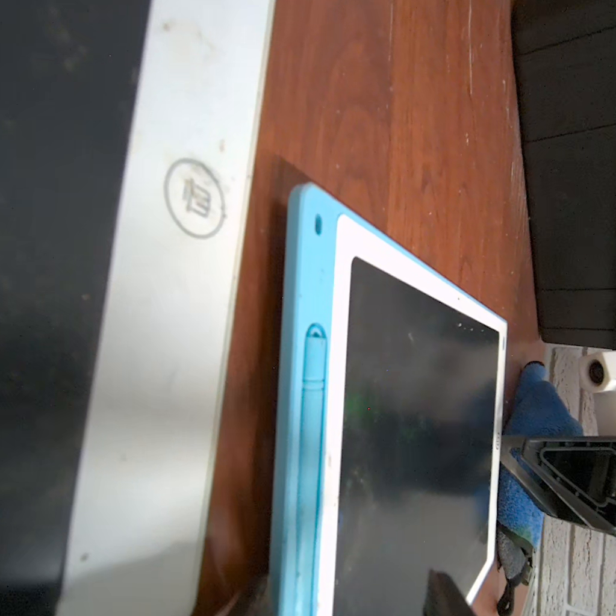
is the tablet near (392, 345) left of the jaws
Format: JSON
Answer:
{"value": false}
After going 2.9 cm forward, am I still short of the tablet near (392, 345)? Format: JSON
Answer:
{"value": true}
